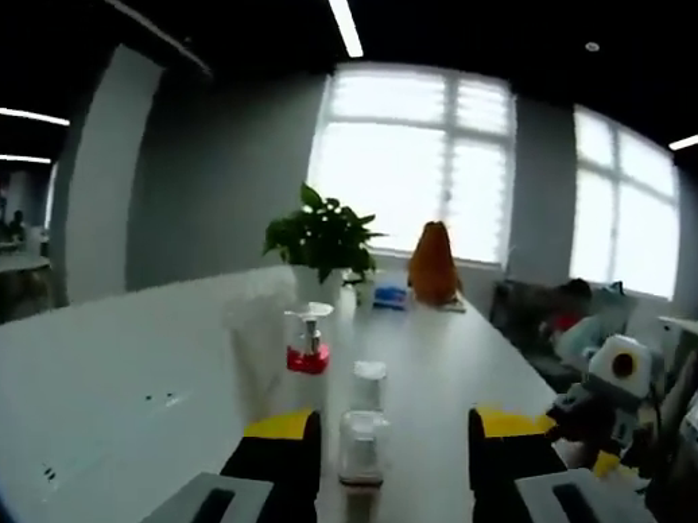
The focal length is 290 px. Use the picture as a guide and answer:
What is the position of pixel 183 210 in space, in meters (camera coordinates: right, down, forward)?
(-1.707, -0.534, 2.561)

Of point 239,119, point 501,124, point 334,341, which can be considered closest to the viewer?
point 334,341

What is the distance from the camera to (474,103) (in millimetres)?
2112

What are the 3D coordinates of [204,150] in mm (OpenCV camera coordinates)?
(-1503, -1135, 2501)

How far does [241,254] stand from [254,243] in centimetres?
15.8

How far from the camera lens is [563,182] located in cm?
194.8

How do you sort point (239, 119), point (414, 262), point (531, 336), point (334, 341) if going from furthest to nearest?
point (239, 119)
point (531, 336)
point (414, 262)
point (334, 341)

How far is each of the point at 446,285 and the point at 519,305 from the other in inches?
43.45

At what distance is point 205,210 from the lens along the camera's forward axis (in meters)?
2.510

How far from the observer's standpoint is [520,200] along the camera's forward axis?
2.060m

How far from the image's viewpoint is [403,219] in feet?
7.510

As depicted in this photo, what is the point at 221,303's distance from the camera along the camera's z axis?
806mm

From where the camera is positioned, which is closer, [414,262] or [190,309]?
[190,309]

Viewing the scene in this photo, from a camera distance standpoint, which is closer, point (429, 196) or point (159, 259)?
point (429, 196)

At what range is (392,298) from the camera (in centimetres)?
100.1

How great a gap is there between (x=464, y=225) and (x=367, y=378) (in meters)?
2.224

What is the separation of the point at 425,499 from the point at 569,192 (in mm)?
2703

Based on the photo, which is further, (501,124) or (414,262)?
(501,124)

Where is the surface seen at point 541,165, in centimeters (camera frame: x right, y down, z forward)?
(164.0, -88.7, 199.5)

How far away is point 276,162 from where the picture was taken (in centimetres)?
235.9

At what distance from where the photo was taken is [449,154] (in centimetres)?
219.2

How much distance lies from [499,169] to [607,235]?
1.261 m

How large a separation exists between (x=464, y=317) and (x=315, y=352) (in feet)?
2.730
